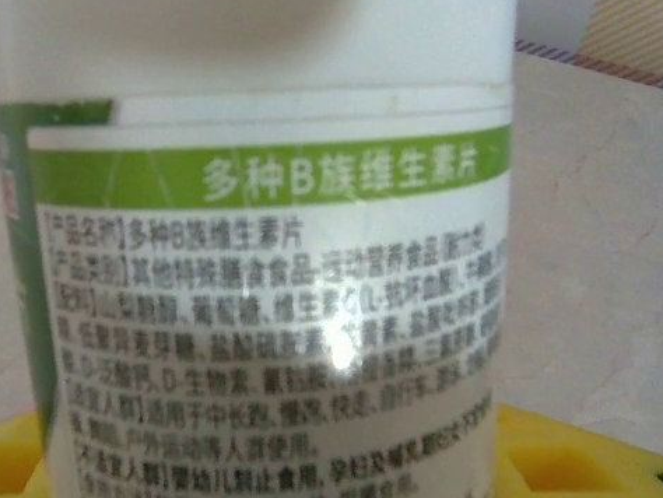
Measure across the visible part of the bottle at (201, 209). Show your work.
Real span ≈ 5.0 cm
Edge pixels: (6, 209), (507, 209)
Apparent span = 507 − 6 = 501 px
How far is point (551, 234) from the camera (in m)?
0.373
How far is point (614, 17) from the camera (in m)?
0.567
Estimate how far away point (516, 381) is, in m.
0.289
